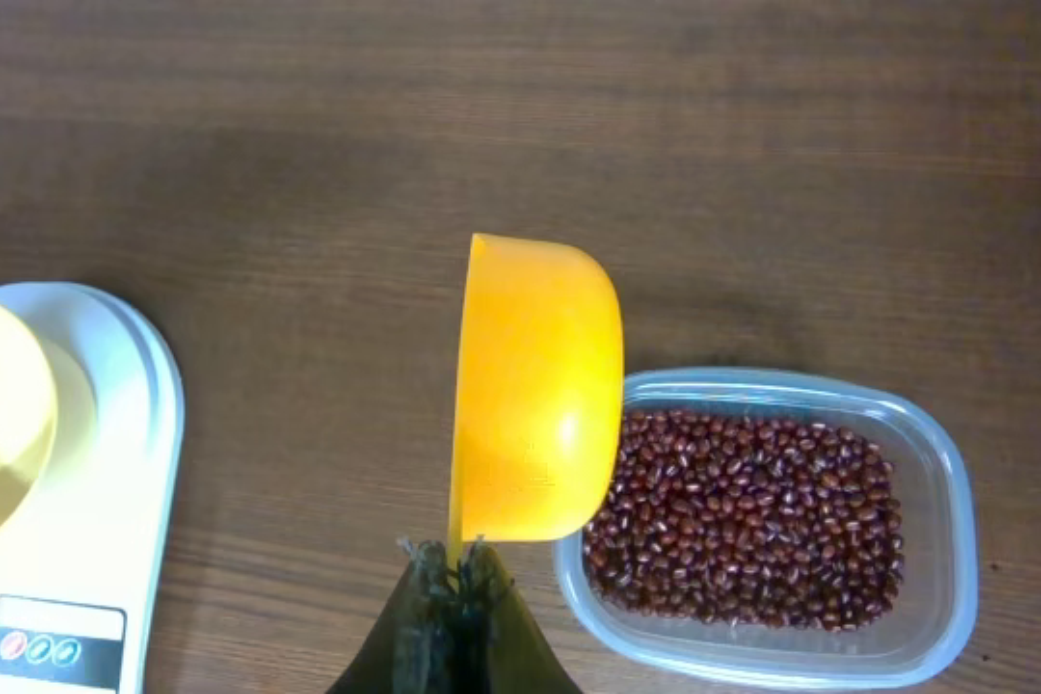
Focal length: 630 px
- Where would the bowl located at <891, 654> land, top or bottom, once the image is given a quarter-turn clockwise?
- bottom
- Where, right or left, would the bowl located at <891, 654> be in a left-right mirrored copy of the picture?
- left
